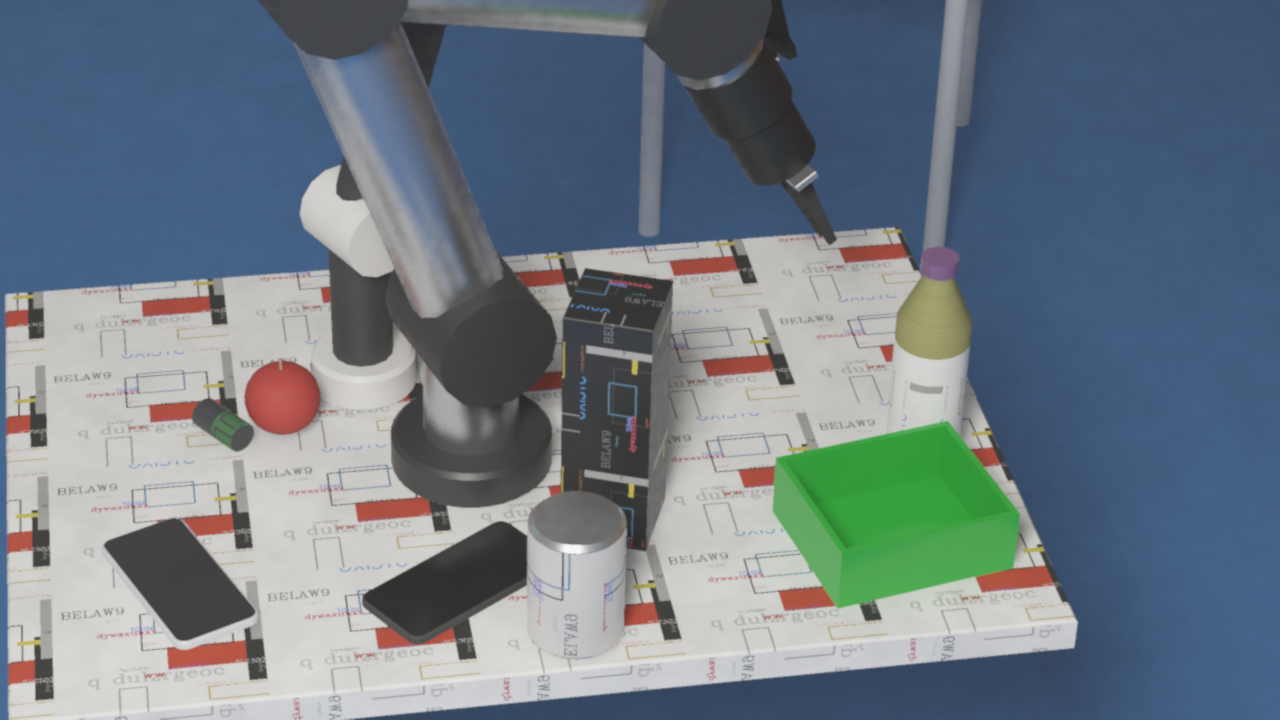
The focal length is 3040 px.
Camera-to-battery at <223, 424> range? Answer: About 8.2 ft from the camera.
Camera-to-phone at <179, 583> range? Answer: About 7.7 ft from the camera.
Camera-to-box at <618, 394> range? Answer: About 7.6 ft from the camera.
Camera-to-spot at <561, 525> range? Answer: About 7.4 ft from the camera.
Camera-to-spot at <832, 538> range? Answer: About 7.7 ft from the camera.
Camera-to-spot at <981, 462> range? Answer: About 8.3 ft from the camera.
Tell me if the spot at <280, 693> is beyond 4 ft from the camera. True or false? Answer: True.
